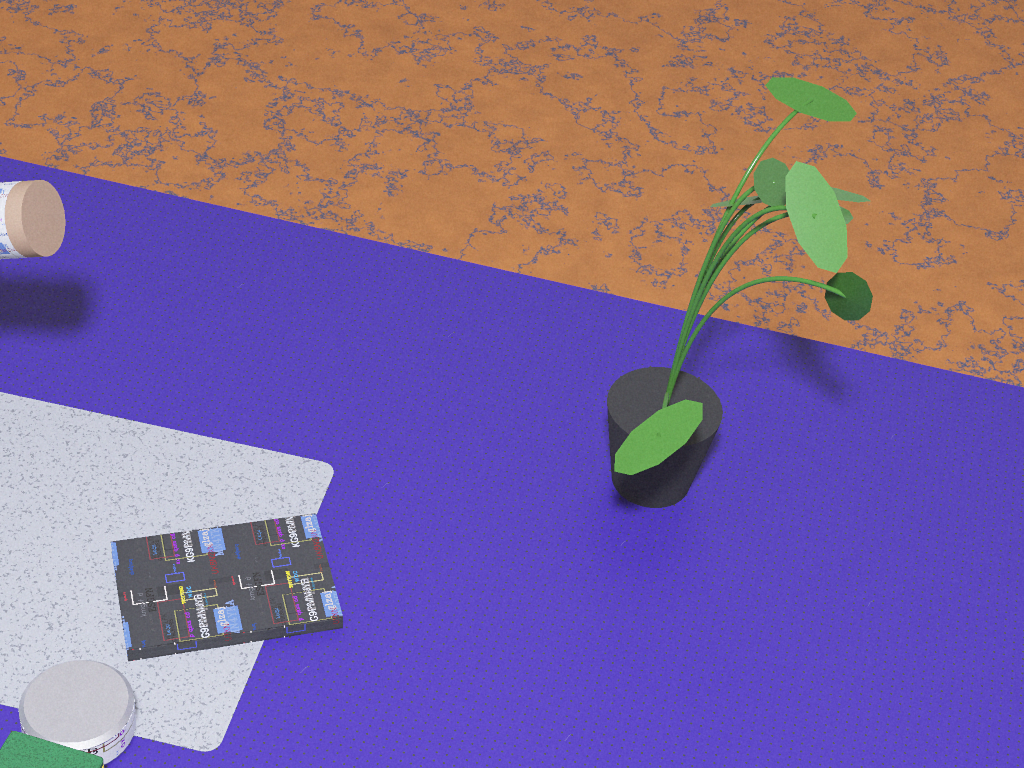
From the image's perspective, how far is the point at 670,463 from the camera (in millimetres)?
1550

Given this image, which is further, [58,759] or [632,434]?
[632,434]

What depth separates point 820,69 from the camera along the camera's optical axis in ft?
12.337

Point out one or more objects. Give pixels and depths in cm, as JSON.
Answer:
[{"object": "book", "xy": [224, 586], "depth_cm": 147.6}]

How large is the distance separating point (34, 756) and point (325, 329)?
1.868 ft

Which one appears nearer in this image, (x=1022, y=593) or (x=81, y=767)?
(x=81, y=767)

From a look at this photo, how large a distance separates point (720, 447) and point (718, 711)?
0.307 meters

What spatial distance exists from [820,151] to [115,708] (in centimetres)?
246.6

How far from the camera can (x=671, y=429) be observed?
1444 millimetres

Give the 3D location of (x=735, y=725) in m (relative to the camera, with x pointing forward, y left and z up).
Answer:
(1.432, -0.178, -0.272)

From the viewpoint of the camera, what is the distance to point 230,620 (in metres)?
1.450

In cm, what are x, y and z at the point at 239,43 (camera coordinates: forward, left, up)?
(364.4, 55.3, 69.1)

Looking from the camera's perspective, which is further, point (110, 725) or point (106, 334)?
point (106, 334)

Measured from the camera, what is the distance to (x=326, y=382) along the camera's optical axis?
5.541 ft

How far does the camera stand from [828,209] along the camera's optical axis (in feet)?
4.421

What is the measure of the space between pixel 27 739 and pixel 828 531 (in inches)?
27.92

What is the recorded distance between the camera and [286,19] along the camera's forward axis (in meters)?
3.727

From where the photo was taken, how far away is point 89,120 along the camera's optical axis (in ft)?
11.162
